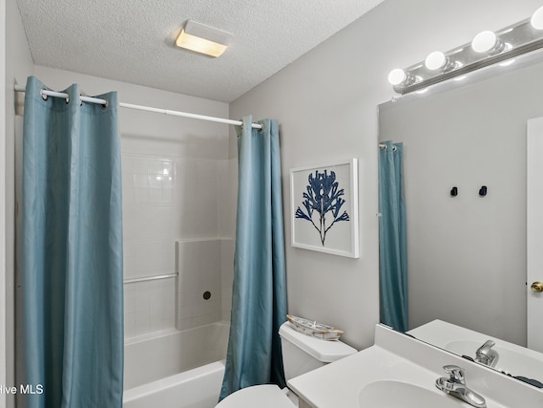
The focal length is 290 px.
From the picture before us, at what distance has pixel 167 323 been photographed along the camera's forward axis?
2363 millimetres

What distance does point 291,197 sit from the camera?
187 centimetres

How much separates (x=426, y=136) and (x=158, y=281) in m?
2.09

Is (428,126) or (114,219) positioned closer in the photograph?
(428,126)

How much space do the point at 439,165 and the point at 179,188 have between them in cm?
192

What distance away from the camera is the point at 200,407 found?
69.0 inches

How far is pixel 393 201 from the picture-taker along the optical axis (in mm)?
1332

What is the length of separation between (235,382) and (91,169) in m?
1.47

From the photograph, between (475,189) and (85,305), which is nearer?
(475,189)

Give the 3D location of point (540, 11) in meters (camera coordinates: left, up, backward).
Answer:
(-0.77, 0.55, -0.87)

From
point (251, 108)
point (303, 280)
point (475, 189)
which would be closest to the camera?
point (475, 189)

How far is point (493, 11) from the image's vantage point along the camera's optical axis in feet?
3.37

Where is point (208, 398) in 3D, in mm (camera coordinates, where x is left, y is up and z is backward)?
(385, -1184, -1780)

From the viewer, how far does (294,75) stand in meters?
1.88

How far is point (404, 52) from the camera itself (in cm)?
128

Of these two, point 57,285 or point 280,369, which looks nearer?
point 57,285

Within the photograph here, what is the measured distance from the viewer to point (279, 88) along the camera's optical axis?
2.02 m

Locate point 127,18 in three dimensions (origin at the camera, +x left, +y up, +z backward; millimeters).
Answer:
(713, 915, -1431)

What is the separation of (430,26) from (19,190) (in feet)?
6.50

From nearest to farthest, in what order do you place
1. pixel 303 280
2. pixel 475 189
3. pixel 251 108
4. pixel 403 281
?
pixel 475 189 → pixel 403 281 → pixel 303 280 → pixel 251 108

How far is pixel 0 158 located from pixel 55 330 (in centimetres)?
121

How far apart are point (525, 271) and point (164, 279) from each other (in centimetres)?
221

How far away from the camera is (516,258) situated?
3.19 ft
